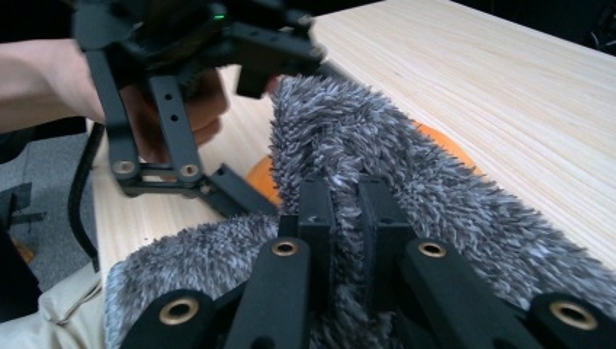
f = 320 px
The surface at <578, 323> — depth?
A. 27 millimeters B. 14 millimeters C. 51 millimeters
C.
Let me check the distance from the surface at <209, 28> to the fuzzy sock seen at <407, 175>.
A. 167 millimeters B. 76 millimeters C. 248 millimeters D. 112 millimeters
D.
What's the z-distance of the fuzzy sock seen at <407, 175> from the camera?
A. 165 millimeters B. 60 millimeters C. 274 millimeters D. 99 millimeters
D.
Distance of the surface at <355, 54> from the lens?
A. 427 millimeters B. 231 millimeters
A.
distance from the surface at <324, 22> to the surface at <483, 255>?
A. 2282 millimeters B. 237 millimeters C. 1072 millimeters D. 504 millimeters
D.
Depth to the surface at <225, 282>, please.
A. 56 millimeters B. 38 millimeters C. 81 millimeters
C.
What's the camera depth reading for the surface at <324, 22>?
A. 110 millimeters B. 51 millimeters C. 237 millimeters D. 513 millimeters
D.
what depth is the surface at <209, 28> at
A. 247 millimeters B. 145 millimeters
B.
